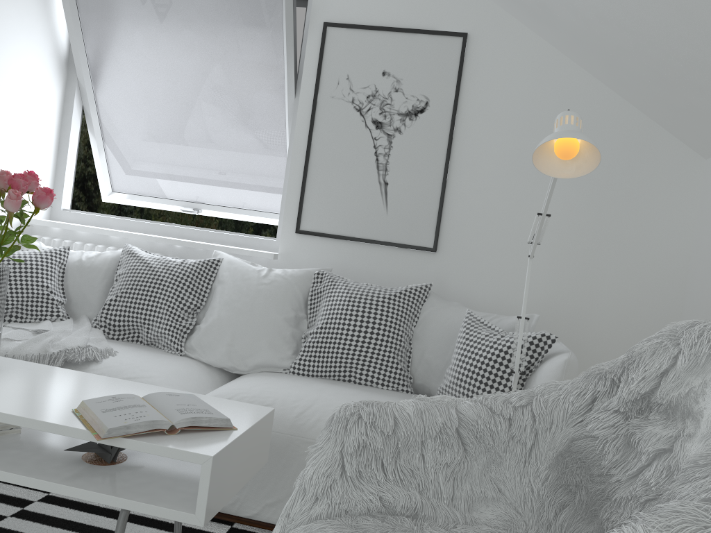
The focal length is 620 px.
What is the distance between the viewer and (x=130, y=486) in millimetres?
1465

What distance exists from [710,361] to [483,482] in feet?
1.69

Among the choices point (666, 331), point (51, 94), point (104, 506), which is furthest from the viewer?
point (51, 94)

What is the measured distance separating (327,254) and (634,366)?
1996 mm

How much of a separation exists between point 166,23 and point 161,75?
283 millimetres

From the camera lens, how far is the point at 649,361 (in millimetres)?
1255

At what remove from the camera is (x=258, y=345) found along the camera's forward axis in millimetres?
2552

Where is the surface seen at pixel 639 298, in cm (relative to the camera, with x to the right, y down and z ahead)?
(132, 15, 286)

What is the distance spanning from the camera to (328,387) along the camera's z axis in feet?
7.68

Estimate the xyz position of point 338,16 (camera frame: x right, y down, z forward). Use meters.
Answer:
(-0.09, -1.26, 3.10)

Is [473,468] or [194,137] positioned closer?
[473,468]

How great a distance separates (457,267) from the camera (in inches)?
118

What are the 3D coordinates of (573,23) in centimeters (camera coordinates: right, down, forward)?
(91, -101, 257)

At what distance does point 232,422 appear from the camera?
1608 mm

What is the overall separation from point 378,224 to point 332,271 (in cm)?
33

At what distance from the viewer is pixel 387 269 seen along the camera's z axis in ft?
10.1

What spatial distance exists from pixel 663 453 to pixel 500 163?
79.2 inches

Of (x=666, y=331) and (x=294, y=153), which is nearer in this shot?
(x=666, y=331)

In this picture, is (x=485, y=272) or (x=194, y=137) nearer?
(x=485, y=272)

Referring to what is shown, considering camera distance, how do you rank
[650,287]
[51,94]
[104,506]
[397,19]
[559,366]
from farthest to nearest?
[51,94], [397,19], [650,287], [104,506], [559,366]

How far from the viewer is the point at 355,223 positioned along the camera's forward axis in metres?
3.08

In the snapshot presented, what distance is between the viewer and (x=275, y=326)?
259 cm

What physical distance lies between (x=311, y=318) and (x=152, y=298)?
71 cm
